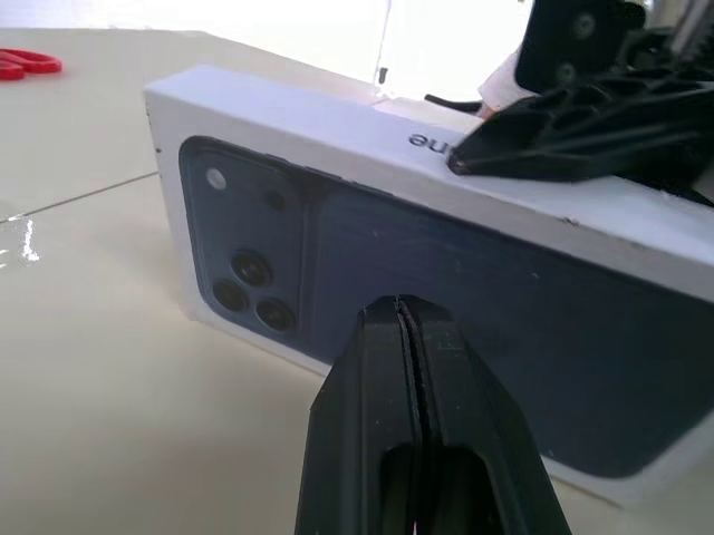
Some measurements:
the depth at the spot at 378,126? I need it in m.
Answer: Approx. 0.116 metres
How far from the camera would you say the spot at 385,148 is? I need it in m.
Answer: Approx. 0.108 metres
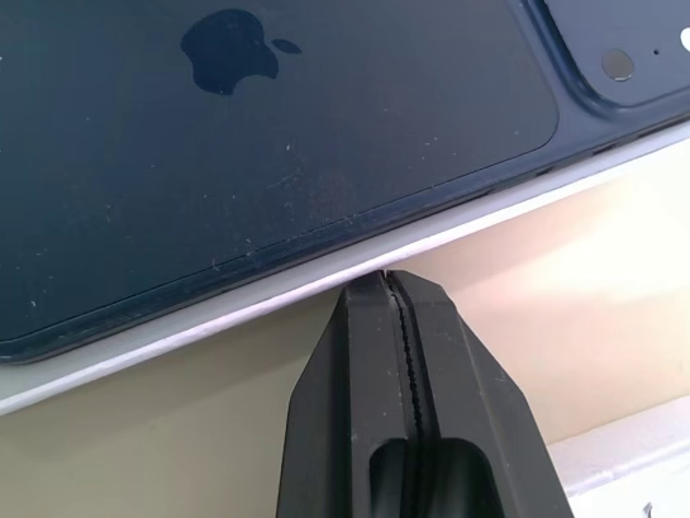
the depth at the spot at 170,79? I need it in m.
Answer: Approx. 0.088 metres
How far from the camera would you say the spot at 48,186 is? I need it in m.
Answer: Approx. 0.083 metres
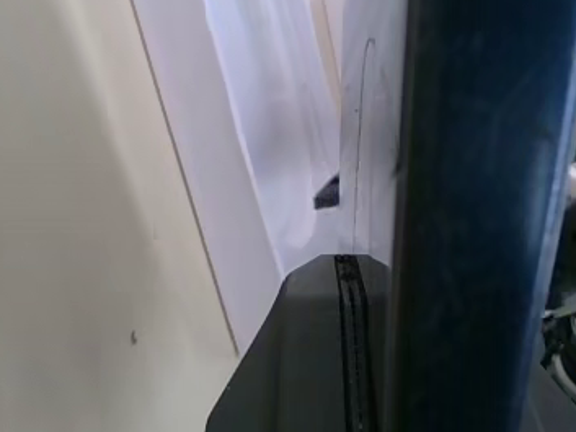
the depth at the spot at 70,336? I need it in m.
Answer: Approx. 0.153 metres
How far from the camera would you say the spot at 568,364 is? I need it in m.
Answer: Approx. 0.341 metres
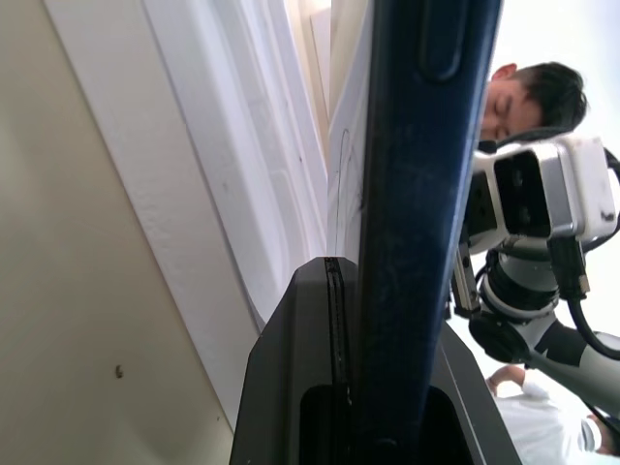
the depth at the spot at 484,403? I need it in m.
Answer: Approx. 0.060 metres
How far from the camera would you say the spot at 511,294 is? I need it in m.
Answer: Approx. 0.316 metres
